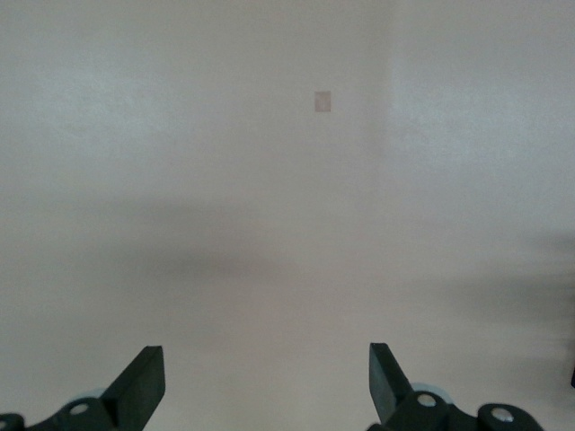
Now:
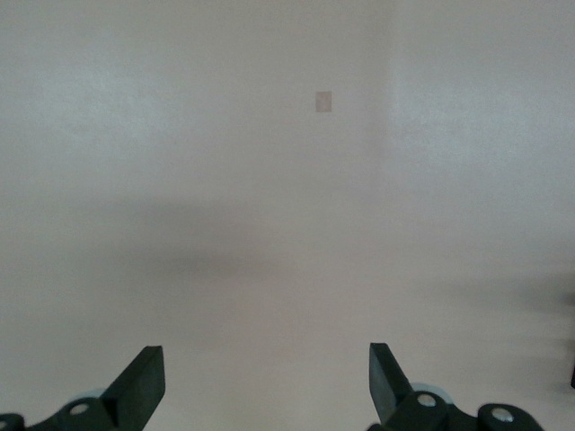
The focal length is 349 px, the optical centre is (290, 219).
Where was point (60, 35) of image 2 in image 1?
[59, 35]
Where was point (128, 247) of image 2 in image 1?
[127, 247]
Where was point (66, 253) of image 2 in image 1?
[66, 253]
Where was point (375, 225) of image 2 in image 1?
[374, 225]
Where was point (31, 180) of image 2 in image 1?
[31, 181]
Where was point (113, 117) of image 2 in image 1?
[112, 117]
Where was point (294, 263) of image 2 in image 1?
[293, 263]
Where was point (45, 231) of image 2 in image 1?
[44, 231]
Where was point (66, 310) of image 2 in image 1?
[66, 310]
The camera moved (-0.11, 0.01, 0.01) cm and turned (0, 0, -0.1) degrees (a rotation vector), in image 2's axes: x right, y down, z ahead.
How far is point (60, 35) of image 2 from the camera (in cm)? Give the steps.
Match in image 1: (59, 35)
Lens distortion: small
Without the rotation = (59, 35) rotated by (0, 0, 0.1) degrees = (59, 35)
Shift in x = 59 - 60 = -1 px, too small to triangulate
Depth ≈ 52.5 cm
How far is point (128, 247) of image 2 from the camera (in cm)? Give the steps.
Match in image 1: (127, 247)
Lens distortion: small
Without the rotation = (127, 247) rotated by (0, 0, 0.1) degrees = (127, 247)
Shift in x = 127 - 128 = -1 px, too small to triangulate
Depth ≈ 57.3 cm
